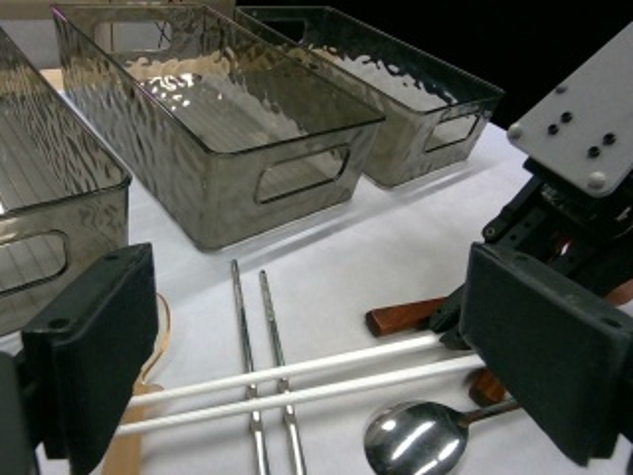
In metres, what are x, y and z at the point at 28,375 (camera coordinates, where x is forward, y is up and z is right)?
(0.062, -0.021, -0.044)

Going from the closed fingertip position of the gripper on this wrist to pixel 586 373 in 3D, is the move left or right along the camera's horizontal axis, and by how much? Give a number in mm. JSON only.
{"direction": "right", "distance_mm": 44}

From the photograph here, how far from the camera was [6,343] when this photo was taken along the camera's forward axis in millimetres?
197

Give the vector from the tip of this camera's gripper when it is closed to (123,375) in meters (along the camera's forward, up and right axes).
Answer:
(-0.036, -0.018, -0.035)

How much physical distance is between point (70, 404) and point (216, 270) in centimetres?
21.0

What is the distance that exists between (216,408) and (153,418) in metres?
0.030

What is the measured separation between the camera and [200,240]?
273 millimetres

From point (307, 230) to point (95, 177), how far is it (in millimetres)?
153

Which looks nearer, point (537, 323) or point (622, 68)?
point (537, 323)

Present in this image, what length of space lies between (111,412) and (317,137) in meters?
0.226

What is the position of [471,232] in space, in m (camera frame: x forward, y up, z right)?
(0.377, 0.004, 0.130)

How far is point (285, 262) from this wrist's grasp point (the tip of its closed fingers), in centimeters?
18.0

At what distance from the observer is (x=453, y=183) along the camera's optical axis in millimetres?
437

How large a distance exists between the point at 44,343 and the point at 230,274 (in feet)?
0.699

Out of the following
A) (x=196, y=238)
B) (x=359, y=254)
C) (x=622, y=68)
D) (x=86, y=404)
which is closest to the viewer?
(x=86, y=404)

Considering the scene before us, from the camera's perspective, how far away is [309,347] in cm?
24.5

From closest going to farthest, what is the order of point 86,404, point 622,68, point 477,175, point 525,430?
1. point 86,404
2. point 622,68
3. point 525,430
4. point 477,175

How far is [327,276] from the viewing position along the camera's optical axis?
292 millimetres

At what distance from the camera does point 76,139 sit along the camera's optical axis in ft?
0.768

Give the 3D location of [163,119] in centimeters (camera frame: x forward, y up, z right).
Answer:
(25.9, 7.3, -9.6)

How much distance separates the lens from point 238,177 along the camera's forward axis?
24.9 centimetres

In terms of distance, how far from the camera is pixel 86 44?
311 mm

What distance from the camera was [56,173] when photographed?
287 millimetres

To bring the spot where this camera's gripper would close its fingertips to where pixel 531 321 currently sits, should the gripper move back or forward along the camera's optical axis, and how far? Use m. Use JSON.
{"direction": "back", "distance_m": 0.032}

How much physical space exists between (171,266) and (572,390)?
0.759 feet

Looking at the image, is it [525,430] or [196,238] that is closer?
[525,430]

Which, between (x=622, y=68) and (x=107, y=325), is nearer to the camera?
(x=107, y=325)
